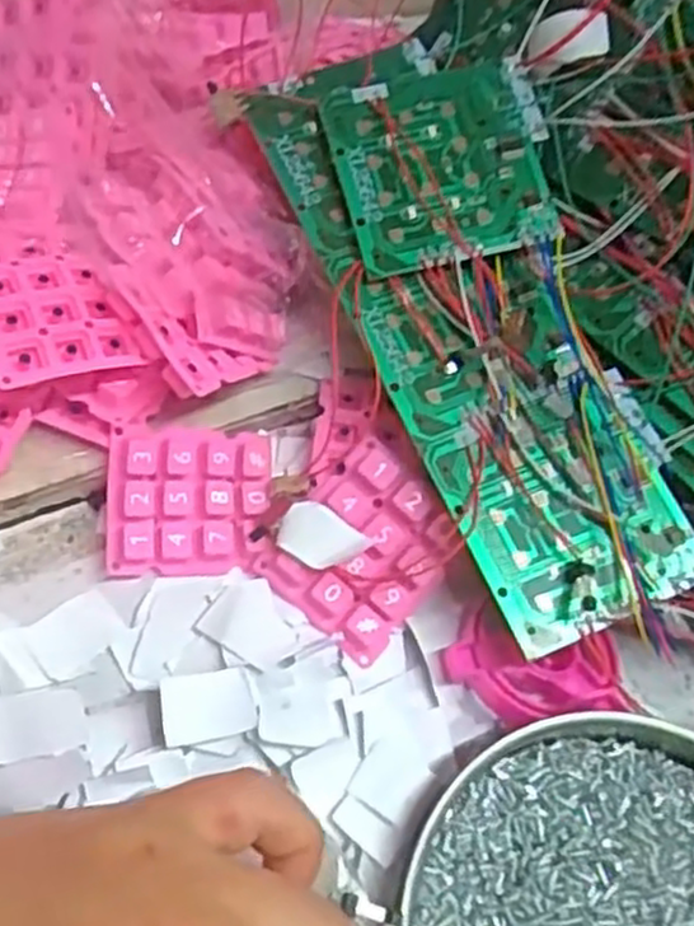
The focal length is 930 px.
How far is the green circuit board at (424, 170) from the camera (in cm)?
32.3
